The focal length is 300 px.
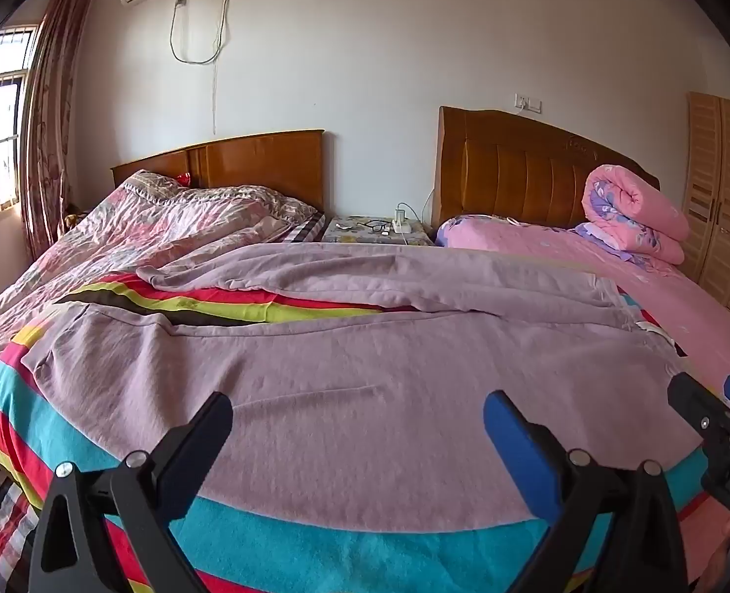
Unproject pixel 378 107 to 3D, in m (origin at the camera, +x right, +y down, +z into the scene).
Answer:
(0.077, -1.017, 1.406)

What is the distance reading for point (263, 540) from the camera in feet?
0.500

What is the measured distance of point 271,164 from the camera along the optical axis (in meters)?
1.517

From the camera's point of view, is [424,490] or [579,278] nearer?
[424,490]

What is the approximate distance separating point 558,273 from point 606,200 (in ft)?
3.871

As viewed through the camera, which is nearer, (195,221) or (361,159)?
(195,221)

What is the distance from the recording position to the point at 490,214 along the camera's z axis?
4.855 ft

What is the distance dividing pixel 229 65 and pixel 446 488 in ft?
6.605

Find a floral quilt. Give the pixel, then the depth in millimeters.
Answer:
[129,232], 1198 millimeters

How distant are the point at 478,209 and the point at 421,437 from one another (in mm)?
1479

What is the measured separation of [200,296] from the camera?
1.411 feet

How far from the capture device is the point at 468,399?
26.5cm

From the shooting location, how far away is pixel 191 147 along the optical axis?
4.763 ft

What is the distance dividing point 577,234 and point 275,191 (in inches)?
66.35

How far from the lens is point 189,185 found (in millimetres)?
1556

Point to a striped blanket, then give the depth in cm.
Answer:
(360, 543), 15.8 cm

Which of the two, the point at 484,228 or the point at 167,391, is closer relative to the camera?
the point at 167,391

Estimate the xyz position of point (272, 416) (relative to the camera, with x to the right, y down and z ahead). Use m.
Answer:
(-0.079, 0.102, 0.237)

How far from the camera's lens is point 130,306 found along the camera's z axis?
1.204 feet
